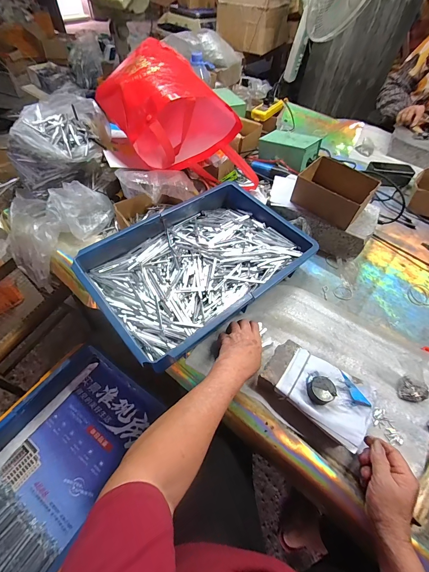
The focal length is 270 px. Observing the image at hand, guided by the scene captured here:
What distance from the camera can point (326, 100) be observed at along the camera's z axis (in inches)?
59.51

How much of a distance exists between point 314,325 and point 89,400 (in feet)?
1.863

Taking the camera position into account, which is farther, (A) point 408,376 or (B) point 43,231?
(B) point 43,231

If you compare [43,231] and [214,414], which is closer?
[214,414]

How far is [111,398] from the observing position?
68.0 centimetres

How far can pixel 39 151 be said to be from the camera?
1.991 feet

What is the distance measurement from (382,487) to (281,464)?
0.467ft

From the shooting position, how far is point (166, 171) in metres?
0.676

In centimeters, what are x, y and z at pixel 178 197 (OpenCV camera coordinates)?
(-8.6, -21.1, 64.4)

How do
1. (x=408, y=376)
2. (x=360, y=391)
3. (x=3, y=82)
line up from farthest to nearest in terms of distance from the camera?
(x=3, y=82), (x=408, y=376), (x=360, y=391)

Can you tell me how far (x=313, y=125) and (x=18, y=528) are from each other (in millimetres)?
1450

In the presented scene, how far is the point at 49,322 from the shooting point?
3.265ft

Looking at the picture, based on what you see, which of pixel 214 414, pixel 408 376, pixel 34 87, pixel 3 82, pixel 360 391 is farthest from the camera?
pixel 3 82

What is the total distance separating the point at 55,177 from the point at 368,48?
1531mm

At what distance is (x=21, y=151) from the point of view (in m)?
0.629

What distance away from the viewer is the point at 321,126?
3.470ft

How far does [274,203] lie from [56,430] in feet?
2.405

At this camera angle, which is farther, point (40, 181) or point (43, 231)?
point (40, 181)

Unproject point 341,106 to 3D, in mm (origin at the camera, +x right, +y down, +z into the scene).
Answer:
(711, -1003, 1511)

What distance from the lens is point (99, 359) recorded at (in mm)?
715

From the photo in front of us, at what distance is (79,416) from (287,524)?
0.606m

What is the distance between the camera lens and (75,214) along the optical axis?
624 millimetres

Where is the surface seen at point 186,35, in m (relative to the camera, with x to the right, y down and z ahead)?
(-0.099, -0.891, 0.960)
